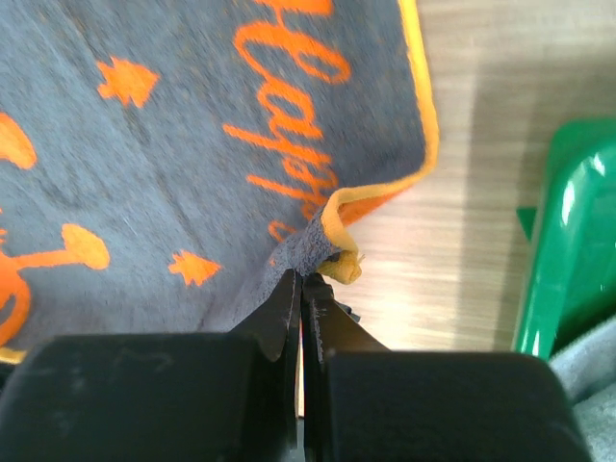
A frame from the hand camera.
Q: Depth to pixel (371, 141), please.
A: 17.6 cm.
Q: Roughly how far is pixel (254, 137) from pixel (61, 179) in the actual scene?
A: 14.2 cm.
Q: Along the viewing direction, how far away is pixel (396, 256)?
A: 21.0 cm.
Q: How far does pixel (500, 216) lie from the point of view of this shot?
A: 18.1 cm.
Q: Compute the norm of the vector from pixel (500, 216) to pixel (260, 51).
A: 13.7 cm.
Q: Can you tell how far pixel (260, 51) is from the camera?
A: 16.9 cm.
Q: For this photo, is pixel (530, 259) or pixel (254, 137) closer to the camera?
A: Pixel (530, 259).
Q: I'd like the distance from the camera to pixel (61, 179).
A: 24.2 cm.
